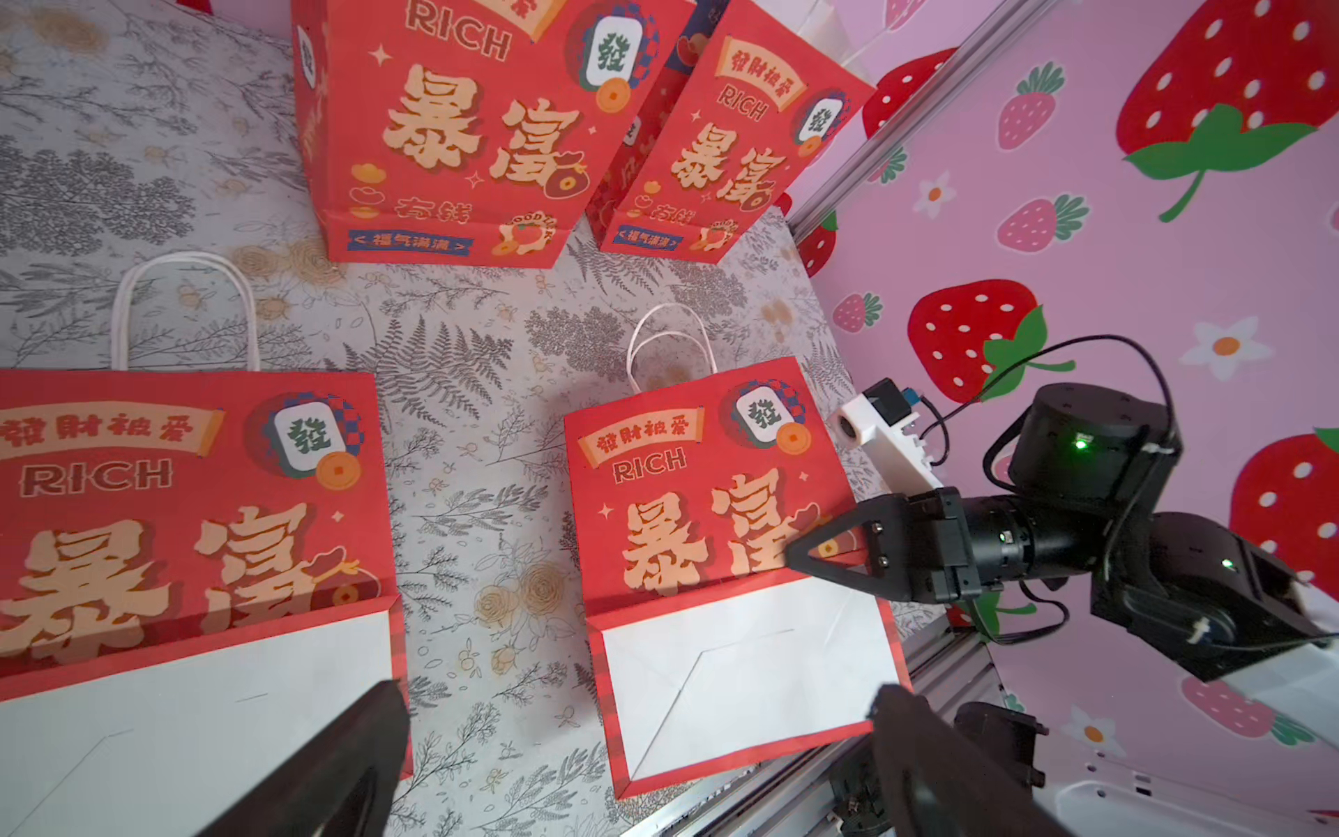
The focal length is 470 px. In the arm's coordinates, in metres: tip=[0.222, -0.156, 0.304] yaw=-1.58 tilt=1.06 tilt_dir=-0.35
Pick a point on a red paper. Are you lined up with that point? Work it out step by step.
Red paper: at (704, 466)
Going straight down, the gripper lands at: (430, 705)
Offset right in the image ≈ 0.134 m
Offset up in the image ≈ 0.141 m
Image right, in the arm's axes = (cos(yaw), sin(yaw)) = (cos(-1.58), sin(-1.58)) = (-0.009, -1.000)
Image up, in the arm's axes = (-sin(yaw), cos(yaw)) = (1.000, -0.009)
Move = offset right × image right + offset up × image up = 0.134 × (-0.009, -1.000) + 0.141 × (1.000, -0.009) = (0.140, -0.135) m
Target = tip + move = (0.222, -0.156) + (0.140, -0.135) = (0.362, -0.291) m
Distance to move = √(0.140² + (-0.135)²) = 0.194 m
Lined up (within 0.02 m)? 0.194 ≥ 0.02, so no
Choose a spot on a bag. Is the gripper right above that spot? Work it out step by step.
Bag: at (467, 109)
Going straight down, the gripper lands at: (430, 705)
Offset right in the image ≈ -0.071 m, ignoring height (the point only appears right of the landing spot because of the viewpoint)
Offset up in the image ≈ 0.329 m
Image right, in the arm's axes = (cos(yaw), sin(yaw)) = (cos(-1.58), sin(-1.58)) = (-0.009, -1.000)
Image up, in the arm's axes = (-sin(yaw), cos(yaw)) = (1.000, -0.009)
Move = offset right × image right + offset up × image up = -0.071 × (-0.009, -1.000) + 0.329 × (1.000, -0.009) = (0.330, 0.068) m
Target = tip + move = (0.222, -0.156) + (0.330, 0.068) = (0.552, -0.088) m
Distance to move = √(0.330² + 0.068²) = 0.337 m
Lined up (within 0.02 m)? 0.337 ≥ 0.02, so no
